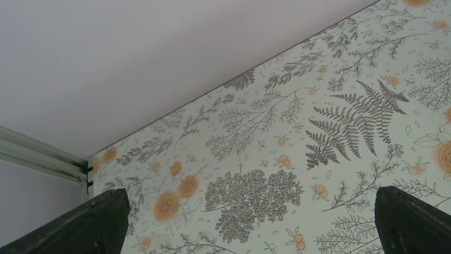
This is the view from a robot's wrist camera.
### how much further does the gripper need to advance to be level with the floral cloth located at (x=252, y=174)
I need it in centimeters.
20.9 cm forward.

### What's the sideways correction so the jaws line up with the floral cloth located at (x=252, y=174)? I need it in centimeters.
That's 0.5 cm to the right.

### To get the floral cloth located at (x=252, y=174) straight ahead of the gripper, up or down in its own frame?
The gripper should go down.

